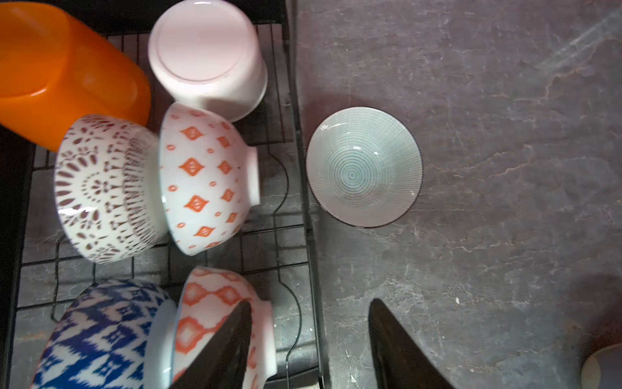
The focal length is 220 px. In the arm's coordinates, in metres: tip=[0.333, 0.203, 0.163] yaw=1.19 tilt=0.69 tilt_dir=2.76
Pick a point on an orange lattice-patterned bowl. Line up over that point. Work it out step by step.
Orange lattice-patterned bowl: pixel (201, 296)
Spot straight below the gripper: (305, 270)
Gap right in the image ≈ -0.068 m
Gap up in the image ≈ -0.003 m
Image right, in the arm's axes = (cos(yaw), sin(yaw)) = (cos(1.19), sin(1.19)) = (0.372, 0.928)
Image up, in the arm's axes = (-sin(yaw), cos(yaw)) = (-0.928, 0.372)
Move = gap right × image right + gap up × image up = -0.068 × (0.372, 0.928) + (-0.003) × (-0.928, 0.372) = (-0.023, -0.064) m
Goal = tip + move = (0.333, 0.203) + (-0.023, -0.064) = (0.310, 0.139) m
Length of the move = √((-0.023)² + (-0.064)²) = 0.068 m
Lined up already (within 0.02 m)? 0.068 ≥ 0.02, so no
